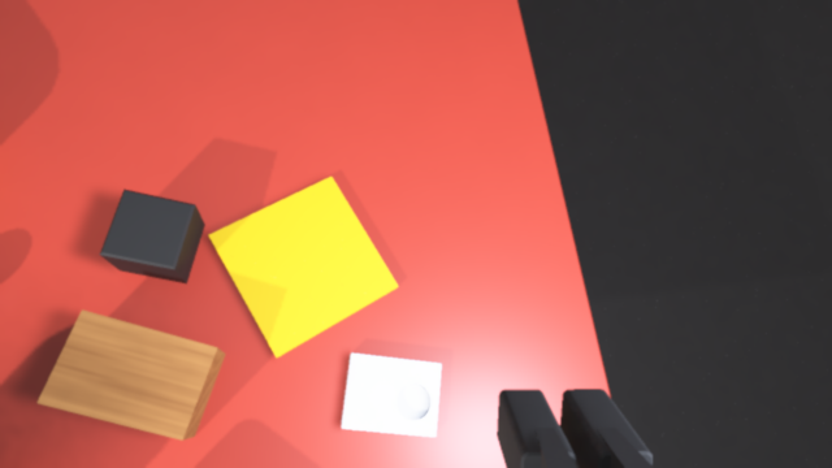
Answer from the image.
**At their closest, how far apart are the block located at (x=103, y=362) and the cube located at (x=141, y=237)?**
33 mm

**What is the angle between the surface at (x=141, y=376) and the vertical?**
90 degrees

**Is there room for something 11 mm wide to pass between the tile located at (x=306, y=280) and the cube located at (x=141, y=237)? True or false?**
false

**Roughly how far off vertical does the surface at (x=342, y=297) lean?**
90 degrees

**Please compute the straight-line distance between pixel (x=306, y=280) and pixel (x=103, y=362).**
131 mm

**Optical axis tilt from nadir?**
22 degrees

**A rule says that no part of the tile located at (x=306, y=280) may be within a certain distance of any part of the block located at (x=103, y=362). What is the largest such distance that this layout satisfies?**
27 mm

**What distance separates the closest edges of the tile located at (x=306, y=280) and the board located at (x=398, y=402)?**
24 mm

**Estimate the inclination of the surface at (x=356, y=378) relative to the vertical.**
90 degrees

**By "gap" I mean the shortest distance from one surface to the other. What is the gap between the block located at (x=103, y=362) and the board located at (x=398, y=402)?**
83 mm

